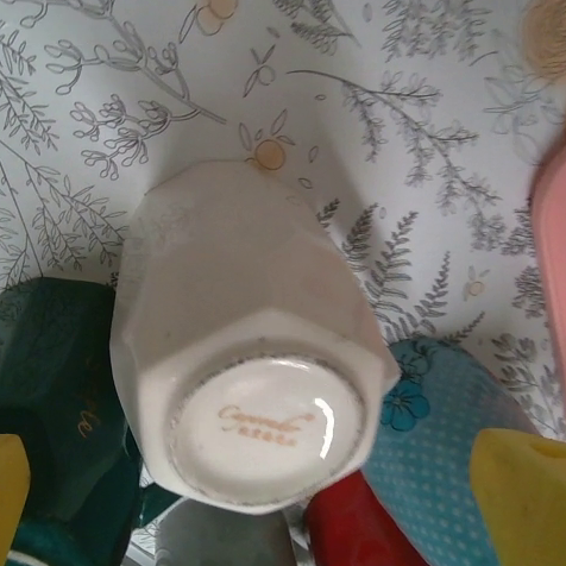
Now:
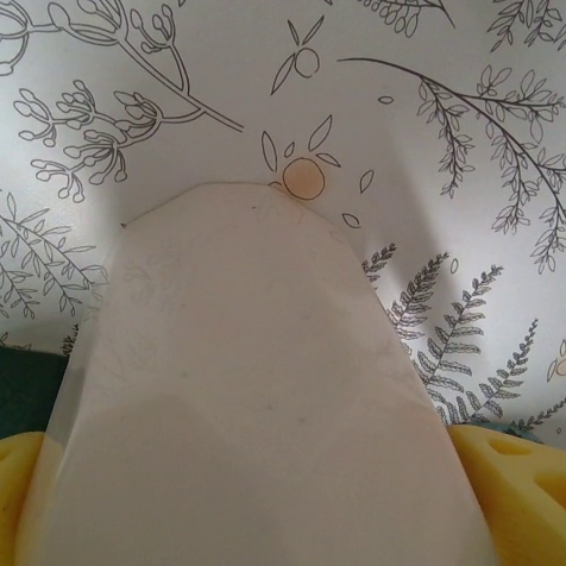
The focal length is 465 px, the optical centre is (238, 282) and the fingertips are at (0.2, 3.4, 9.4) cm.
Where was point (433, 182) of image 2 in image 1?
[359, 153]
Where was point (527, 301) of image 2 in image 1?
[439, 237]
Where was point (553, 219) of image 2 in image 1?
[447, 175]
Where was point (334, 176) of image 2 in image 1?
[291, 151]
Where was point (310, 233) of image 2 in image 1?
[279, 192]
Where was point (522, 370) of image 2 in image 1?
[444, 292]
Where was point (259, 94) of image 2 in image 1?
[236, 98]
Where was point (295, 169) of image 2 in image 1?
[263, 148]
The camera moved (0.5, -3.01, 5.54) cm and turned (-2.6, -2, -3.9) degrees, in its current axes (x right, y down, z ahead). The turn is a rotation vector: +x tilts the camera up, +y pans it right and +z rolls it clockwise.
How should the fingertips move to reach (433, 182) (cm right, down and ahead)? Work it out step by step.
Same point in image 1: (359, 153)
Lens distortion: small
Without the rotation = (359, 153) rotated by (2.6, 2, 3.9) degrees = (388, 138)
Parallax in x = 388 - 433 = -45 px
Pixels from centre = 388 - 238 = 150 px
Depth = (focal length * move right - pixels from centre * move ahead) / parallax = (465 * 0.5 - 150 * 5.54) / (-45) = (232.5 - 831) / (-45) = -598.5 / (-45) = 13.3 cm
Right of the camera = (x - centre x) * depth / focal length = (433 - 238) * 13.3 / 465 = 5.6 cm
Down from the camera = (y - centre y) * depth / focal length = (182 - 282) * 13.3 / 465 = -2.9 cm
From the fingertips = (right, down, depth) - fingertips = (5.6, -2.9, 13.3) - (0.2, 3.4, 9.4) = (5.4, -6.3, 3.9) cm
Between the fingers? no
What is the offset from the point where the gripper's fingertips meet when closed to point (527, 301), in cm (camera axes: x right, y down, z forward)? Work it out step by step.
Same point in image 1: (439, 237)
Lens distortion: small
Without the rotation = (439, 237) rotated by (2.6, 2, 3.9) degrees = (463, 229)
Parallax in y = 229 - 301 = -72 px
Pixels from centre = 229 - 282 = -53 px
Depth = (focal length * move down - pixels from centre * move ahead) / parallax = (465 * (-3.01) - (-53) * 5.54) / (-72) = (-1399.65 - (-293.62)) / (-72) = -1106.03 / (-72) = 15.4 cm
Right of the camera = (x - centre x) * depth / focal length = (527 - 238) * 15.4 / 465 = 9.6 cm
Down from the camera = (y - centre y) * depth / focal length = (301 - 282) * 15.4 / 465 = 0.6 cm
From the fingertips = (right, down, depth) - fingertips = (9.6, 0.6, 15.4) - (0.2, 3.4, 9.4) = (9.4, -2.8, 6.0) cm
Between the fingers? no
